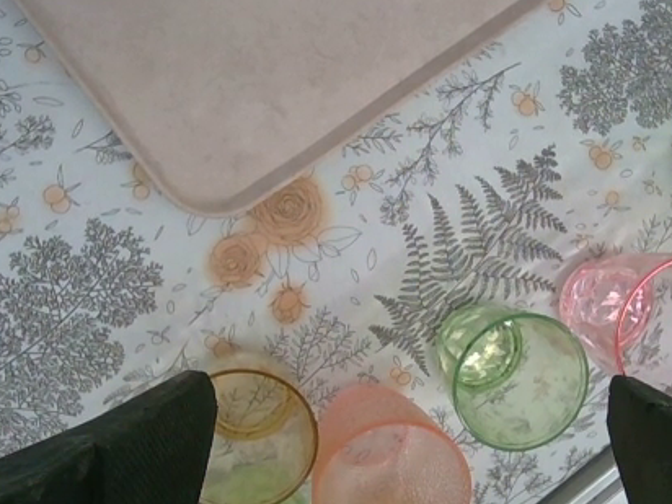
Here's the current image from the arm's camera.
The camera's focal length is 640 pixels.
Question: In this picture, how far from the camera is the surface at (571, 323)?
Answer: It's 37.5 centimetres away.

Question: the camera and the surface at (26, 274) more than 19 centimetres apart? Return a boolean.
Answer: True

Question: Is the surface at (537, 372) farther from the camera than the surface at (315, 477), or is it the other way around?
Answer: It's the surface at (537, 372).

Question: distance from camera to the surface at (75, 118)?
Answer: 35.5 centimetres or so.

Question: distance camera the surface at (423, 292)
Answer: About 38.4 centimetres from the camera.

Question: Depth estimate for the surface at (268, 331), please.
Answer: I'd say 37.7 centimetres.

